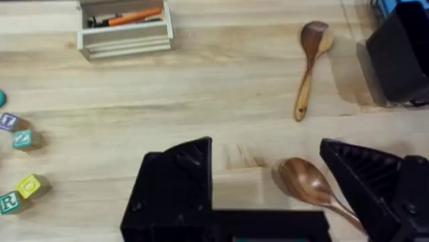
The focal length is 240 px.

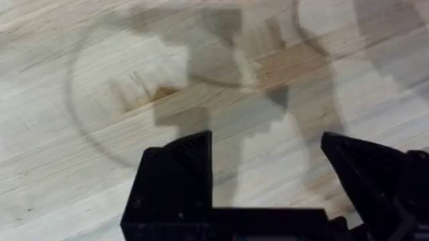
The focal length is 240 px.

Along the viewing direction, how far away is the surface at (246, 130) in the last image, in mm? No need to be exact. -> 369 mm
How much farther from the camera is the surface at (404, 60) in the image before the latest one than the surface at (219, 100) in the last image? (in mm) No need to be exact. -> 61 mm
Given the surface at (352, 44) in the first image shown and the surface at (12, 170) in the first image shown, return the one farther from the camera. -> the surface at (352, 44) in the first image shown
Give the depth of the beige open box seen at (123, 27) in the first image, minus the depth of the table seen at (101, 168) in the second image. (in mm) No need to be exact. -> 153 mm
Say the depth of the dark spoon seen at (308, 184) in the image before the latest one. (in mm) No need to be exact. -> 435 mm
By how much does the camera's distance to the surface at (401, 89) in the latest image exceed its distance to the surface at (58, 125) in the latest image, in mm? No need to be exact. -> 80 mm
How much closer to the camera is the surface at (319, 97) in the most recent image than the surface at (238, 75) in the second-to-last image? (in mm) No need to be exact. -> 139 mm
